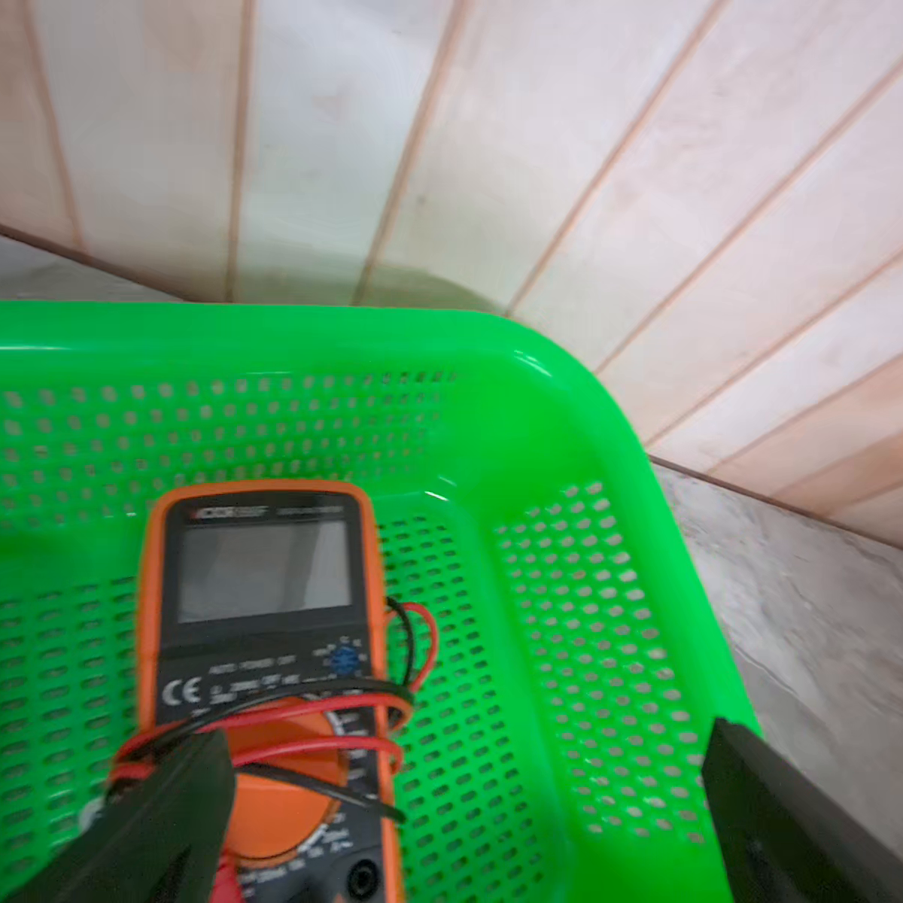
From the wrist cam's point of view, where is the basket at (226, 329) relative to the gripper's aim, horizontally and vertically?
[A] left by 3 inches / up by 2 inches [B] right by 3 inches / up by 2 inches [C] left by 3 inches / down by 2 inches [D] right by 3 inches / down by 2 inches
A

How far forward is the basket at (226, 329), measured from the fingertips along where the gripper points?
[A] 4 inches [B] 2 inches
A

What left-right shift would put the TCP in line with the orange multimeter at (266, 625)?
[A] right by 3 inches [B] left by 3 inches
B

